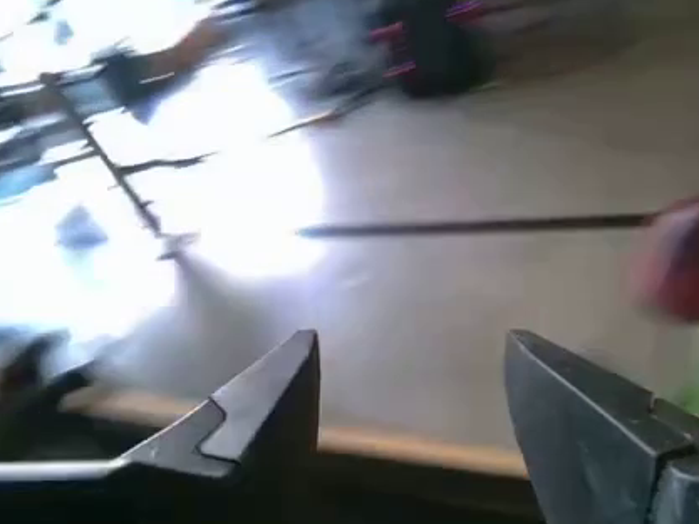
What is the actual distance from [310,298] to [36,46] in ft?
7.703

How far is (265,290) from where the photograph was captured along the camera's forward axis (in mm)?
2204

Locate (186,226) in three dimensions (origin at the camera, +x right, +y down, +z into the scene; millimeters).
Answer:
(-821, -179, 2798)

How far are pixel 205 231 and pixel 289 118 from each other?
102.9 cm

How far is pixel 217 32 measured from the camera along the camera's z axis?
12.987 feet

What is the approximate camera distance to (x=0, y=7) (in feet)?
9.532

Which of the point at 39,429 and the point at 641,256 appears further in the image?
the point at 641,256

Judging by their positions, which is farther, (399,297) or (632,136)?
(632,136)

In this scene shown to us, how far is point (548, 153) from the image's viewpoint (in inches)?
88.72

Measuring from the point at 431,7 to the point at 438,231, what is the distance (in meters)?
1.307

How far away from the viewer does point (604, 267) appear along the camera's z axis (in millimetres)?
1710

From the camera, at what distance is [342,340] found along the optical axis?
6.114 ft

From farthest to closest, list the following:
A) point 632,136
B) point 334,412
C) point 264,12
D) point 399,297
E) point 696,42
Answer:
point 264,12 > point 696,42 > point 632,136 > point 399,297 > point 334,412

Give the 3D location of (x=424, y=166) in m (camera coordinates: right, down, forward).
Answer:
(0.349, -0.438, 2.487)

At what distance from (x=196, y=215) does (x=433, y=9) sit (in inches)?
62.75

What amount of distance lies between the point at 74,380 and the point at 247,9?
12.043 feet

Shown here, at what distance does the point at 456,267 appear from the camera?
193.8 cm

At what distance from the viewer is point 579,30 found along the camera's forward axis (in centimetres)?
297.6

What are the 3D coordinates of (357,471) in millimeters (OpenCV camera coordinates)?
(8, 191, 497)

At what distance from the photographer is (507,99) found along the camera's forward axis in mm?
2695

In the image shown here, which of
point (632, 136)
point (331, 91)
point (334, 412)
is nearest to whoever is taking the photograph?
point (334, 412)

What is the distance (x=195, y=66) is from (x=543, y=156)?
114.01 inches

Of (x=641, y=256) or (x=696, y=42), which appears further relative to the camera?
(x=696, y=42)
